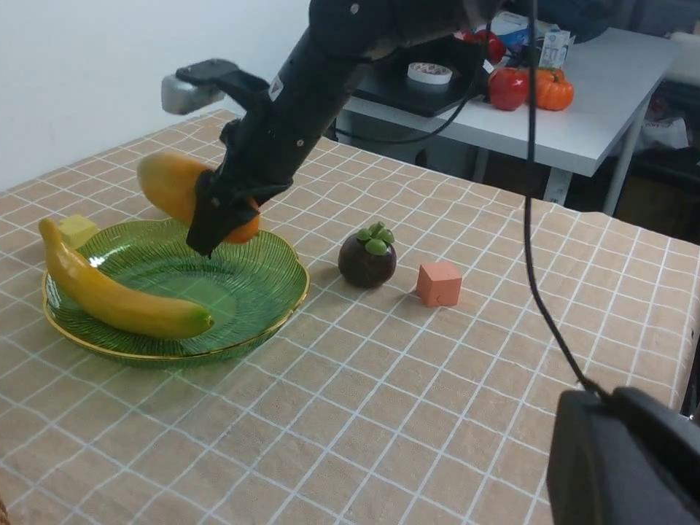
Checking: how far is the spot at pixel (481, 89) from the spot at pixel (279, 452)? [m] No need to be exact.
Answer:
Around 0.94 metres
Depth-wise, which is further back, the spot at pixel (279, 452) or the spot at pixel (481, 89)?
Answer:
The spot at pixel (481, 89)
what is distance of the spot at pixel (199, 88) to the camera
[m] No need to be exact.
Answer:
Around 0.51 metres
